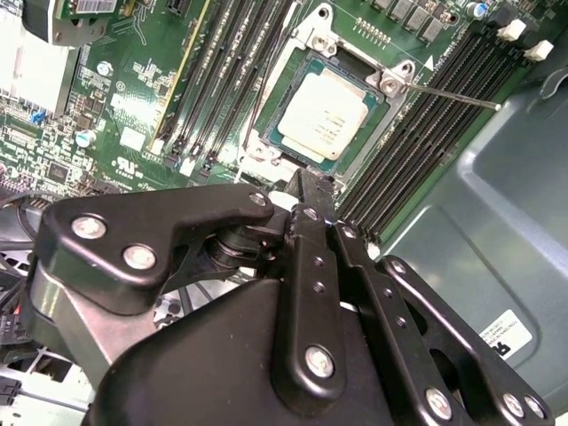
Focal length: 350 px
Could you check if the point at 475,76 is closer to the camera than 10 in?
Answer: yes
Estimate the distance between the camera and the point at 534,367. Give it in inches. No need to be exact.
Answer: approximately 5 in
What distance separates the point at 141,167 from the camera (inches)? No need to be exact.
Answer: approximately 9 in
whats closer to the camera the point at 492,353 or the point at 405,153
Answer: the point at 492,353
